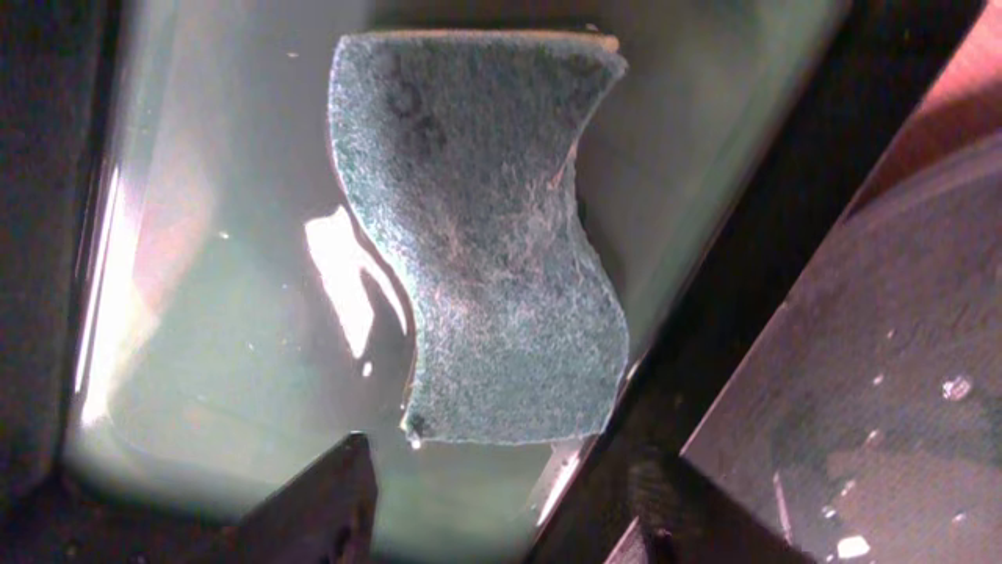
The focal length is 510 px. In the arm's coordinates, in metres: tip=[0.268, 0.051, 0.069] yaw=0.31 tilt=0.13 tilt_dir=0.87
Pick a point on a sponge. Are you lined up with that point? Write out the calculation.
Sponge: pixel (487, 235)
Where the gripper would land: (480, 330)
Gap right in the picture ≈ 0.002 m
Gap up in the picture ≈ 0.029 m
Picture right, in the arm's axes = (cos(yaw), sin(yaw)) = (cos(0.31), sin(0.31)) = (0.952, 0.305)
Picture up, in the arm's axes = (-sin(yaw), cos(yaw)) = (-0.305, 0.952)
Move = gap right × picture right + gap up × picture up = 0.002 × (0.952, 0.305) + 0.029 × (-0.305, 0.952) = (-0.007, 0.028) m
New position = tip + move = (0.268, 0.051) + (-0.007, 0.028) = (0.261, 0.079) m
Distance to move = √((-0.007)² + 0.028²) = 0.029 m
Lined up (within 0.02 m)? 0.029 ≥ 0.02, so no
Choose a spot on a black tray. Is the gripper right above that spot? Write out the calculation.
Black tray: pixel (877, 390)
Where the gripper would land: (480, 330)
Gap right in the picture ≈ 0.161 m
Gap up in the picture ≈ -0.047 m
Picture right, in the arm's axes = (cos(yaw), sin(yaw)) = (cos(0.31), sin(0.31)) = (0.952, 0.305)
Picture up, in the arm's axes = (-sin(yaw), cos(yaw)) = (-0.305, 0.952)
Move = gap right × picture right + gap up × picture up = 0.161 × (0.952, 0.305) + (-0.047) × (-0.305, 0.952) = (0.168, 0.004) m
New position = tip + move = (0.268, 0.051) + (0.168, 0.004) = (0.436, 0.055) m
Distance to move = √(0.168² + 0.004²) = 0.168 m
Lined up (within 0.02 m)? 0.168 ≥ 0.02, so no
